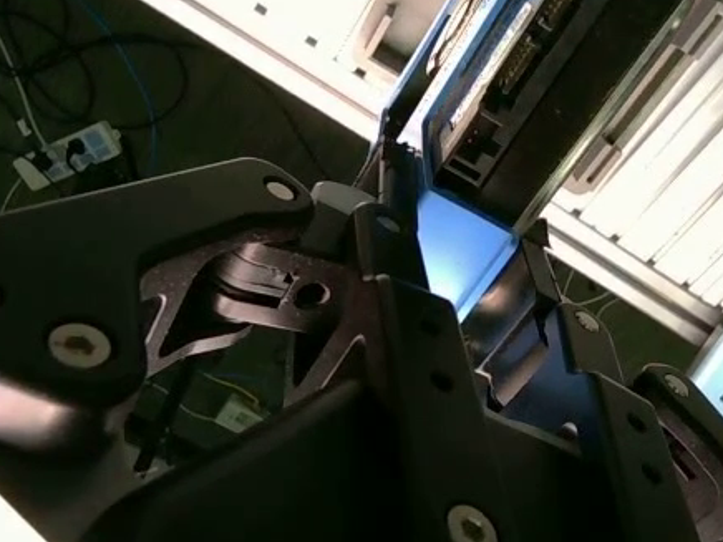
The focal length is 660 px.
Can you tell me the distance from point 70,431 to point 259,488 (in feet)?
0.06

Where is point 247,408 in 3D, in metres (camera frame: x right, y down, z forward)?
(-0.282, 0.345, 1.668)

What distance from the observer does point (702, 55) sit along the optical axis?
1.433ft

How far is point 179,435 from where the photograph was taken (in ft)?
5.67

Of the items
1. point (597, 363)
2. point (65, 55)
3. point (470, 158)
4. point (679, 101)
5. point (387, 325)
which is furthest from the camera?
point (65, 55)

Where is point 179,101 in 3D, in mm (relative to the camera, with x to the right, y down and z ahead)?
(-362, -339, 1330)

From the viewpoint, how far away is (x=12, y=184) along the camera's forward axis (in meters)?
1.44

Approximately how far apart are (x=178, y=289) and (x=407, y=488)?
45mm

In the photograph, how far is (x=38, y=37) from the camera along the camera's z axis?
129.0 cm

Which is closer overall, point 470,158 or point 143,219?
point 143,219

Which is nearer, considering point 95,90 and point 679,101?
point 679,101

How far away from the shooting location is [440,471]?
0.233 feet

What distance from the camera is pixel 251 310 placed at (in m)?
0.11

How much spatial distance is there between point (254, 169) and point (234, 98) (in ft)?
4.18

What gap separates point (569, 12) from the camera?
0.12m

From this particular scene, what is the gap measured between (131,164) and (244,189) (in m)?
1.39

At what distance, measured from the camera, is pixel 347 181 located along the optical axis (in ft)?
4.54

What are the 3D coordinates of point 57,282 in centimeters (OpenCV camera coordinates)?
(-3.3, 0.1, 7.4)

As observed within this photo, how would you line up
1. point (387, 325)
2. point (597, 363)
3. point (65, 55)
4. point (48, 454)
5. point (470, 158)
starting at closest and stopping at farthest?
point (48, 454) < point (387, 325) < point (597, 363) < point (470, 158) < point (65, 55)

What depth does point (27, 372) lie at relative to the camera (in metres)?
0.06

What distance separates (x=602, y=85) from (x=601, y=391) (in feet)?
0.20

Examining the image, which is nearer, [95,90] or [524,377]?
[524,377]

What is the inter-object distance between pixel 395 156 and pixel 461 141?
0.02 meters
